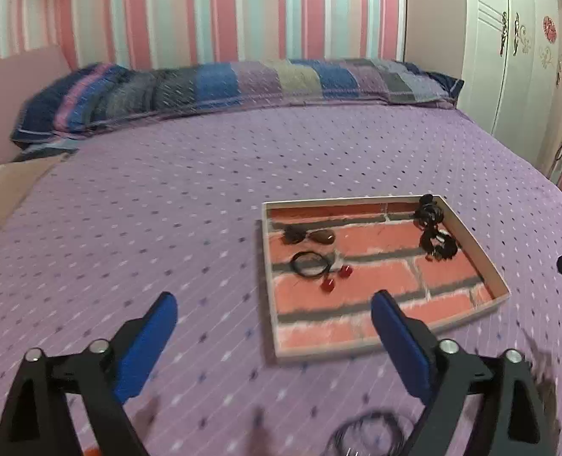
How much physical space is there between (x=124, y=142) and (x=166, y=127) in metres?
0.160

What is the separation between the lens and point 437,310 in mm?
288

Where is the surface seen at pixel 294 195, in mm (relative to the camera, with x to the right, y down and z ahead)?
(24, -59, 477)

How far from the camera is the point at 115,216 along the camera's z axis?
17.12 inches

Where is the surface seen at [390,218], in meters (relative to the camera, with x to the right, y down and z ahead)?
(0.191, -0.016, 0.430)

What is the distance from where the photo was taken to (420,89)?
1.040 meters

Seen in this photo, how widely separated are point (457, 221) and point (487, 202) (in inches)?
7.69

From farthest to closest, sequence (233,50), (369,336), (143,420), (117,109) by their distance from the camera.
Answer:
1. (233,50)
2. (117,109)
3. (369,336)
4. (143,420)

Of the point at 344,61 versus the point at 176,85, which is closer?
the point at 176,85

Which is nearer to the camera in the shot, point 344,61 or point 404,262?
point 404,262

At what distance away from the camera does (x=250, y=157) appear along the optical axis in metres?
0.592

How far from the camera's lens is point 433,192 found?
19.39 inches

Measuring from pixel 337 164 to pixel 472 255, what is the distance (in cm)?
34.4

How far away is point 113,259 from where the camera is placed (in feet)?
1.157

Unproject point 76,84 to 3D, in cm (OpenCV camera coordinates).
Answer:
(-101.5, -70.7, 86.1)

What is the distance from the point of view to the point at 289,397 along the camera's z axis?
221 mm

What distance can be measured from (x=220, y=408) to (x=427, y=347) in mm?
222

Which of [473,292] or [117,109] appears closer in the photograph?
[473,292]

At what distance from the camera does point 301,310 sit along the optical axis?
300 mm

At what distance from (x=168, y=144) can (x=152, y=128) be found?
20.9 centimetres

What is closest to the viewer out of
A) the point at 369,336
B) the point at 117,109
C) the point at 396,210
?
the point at 369,336

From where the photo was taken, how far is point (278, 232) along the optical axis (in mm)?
400

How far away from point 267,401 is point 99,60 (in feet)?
6.143
